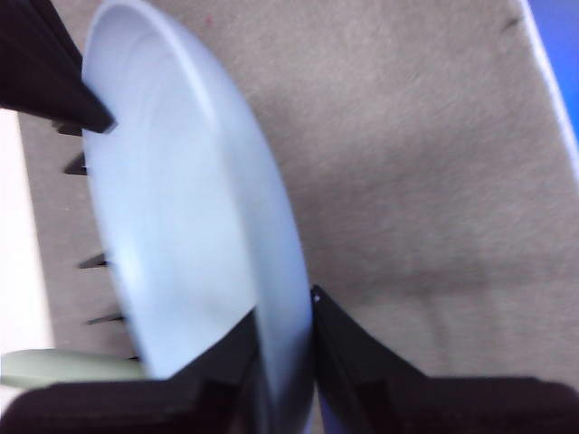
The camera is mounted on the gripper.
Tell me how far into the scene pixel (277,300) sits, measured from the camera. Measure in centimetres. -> 9.3
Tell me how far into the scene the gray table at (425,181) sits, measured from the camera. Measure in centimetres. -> 28.8
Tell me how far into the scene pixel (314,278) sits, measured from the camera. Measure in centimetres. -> 35.2
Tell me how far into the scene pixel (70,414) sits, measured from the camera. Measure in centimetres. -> 5.2
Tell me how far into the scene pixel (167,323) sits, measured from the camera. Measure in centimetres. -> 21.7
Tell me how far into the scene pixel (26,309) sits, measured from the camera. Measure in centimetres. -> 70.3
